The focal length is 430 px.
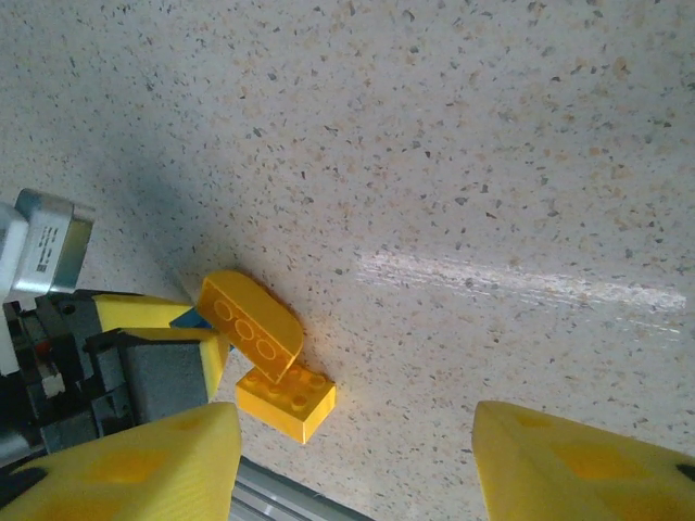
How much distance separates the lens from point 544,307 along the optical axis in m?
0.16

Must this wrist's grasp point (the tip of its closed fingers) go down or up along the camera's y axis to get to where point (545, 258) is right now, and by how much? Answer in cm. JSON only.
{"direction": "up", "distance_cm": 3.7}

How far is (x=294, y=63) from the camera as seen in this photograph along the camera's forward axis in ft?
0.55

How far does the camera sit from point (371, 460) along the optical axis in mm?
257

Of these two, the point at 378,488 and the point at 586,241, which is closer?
the point at 586,241

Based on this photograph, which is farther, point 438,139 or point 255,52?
point 255,52

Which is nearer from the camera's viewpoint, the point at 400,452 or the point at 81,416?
the point at 81,416

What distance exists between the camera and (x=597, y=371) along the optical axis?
6.26 inches

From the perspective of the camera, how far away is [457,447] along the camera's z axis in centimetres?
21.5

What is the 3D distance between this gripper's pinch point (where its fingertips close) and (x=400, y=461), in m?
0.17

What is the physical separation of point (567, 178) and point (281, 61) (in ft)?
0.38

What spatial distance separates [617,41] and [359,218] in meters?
0.11

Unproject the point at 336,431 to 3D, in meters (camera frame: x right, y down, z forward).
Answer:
(-0.008, 0.103, 0.263)

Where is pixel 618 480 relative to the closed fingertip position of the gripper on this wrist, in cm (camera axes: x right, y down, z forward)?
(3.7, -0.4, -3.3)

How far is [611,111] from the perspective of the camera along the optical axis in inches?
4.83

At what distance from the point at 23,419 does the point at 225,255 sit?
0.387 feet

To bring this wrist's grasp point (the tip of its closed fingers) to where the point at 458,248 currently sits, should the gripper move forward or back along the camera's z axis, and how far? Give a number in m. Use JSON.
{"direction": "forward", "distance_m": 0.074}

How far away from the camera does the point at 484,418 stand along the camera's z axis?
0.09 metres

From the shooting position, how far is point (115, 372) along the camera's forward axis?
0.631ft

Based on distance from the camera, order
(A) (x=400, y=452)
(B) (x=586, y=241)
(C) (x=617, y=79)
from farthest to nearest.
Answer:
1. (A) (x=400, y=452)
2. (B) (x=586, y=241)
3. (C) (x=617, y=79)

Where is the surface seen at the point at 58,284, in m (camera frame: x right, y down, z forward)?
(-0.129, 0.009, 0.187)

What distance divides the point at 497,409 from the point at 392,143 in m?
0.11

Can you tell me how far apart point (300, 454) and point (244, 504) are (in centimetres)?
13.9

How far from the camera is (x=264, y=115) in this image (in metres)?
0.19

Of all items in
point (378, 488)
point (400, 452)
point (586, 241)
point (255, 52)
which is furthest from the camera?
point (378, 488)

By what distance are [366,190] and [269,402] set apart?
12.7cm

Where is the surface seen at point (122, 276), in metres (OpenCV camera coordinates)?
(-0.171, 0.009, 0.319)
